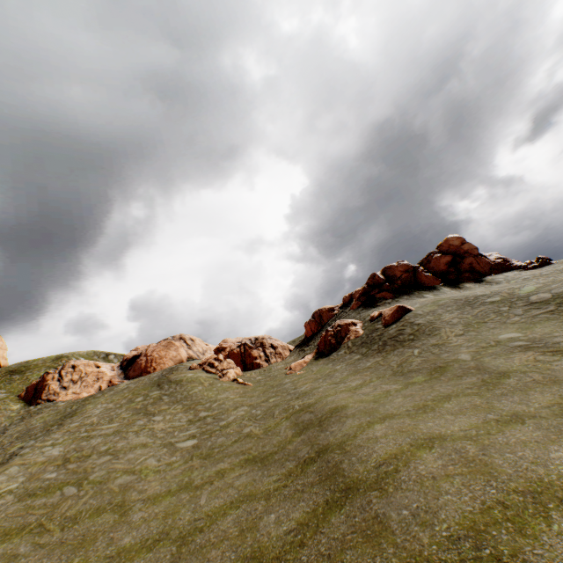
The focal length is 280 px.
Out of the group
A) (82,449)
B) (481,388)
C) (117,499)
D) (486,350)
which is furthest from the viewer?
(82,449)

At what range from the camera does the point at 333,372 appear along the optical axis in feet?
76.8

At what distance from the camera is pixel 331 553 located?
243 inches

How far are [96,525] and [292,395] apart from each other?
12.8 meters

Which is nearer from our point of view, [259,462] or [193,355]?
[259,462]

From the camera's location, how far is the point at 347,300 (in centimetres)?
4350

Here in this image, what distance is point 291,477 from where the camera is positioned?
10.2 metres

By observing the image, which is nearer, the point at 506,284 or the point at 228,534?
the point at 228,534

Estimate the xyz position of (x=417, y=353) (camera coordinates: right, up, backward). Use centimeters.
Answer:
(919, -485, -1903)

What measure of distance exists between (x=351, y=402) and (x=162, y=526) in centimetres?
957

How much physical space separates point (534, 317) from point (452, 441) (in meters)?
14.6

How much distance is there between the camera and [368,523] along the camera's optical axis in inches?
256

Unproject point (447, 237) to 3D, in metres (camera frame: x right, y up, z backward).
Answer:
(24.65, 6.47, -41.84)

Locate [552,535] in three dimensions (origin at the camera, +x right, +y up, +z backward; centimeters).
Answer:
(457, -429, -476)

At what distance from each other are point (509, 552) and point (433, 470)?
8.10ft

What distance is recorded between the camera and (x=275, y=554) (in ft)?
23.0

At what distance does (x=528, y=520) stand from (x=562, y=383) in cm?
781

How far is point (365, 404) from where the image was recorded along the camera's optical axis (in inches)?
549

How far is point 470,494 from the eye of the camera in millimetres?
6059

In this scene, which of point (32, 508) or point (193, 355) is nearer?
point (32, 508)

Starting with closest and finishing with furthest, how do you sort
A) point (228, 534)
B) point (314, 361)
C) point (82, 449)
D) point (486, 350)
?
point (228, 534), point (486, 350), point (82, 449), point (314, 361)

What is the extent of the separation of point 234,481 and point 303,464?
3305 millimetres

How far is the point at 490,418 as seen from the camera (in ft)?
30.4
